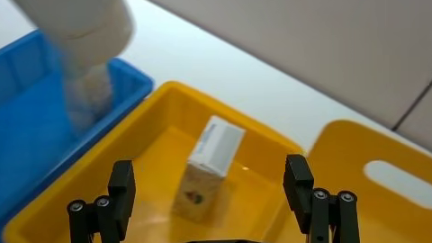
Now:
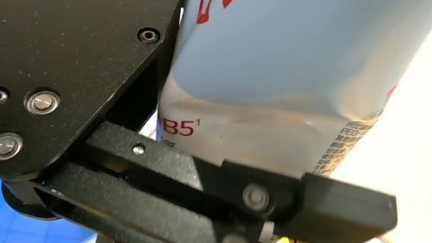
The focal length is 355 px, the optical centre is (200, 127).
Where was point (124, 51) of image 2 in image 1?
out of view
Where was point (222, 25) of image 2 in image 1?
out of view
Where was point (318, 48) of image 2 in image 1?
out of view
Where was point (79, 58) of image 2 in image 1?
out of view
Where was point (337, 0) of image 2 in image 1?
out of view
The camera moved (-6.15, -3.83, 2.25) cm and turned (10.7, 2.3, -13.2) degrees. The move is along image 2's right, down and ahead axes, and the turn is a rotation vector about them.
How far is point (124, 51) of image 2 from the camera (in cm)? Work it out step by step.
In image 1: out of view, so can't triangulate
Depth ≈ 6.8 cm
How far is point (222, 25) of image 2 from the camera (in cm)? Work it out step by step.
In image 1: out of view, so can't triangulate
Depth ≈ 7.7 cm
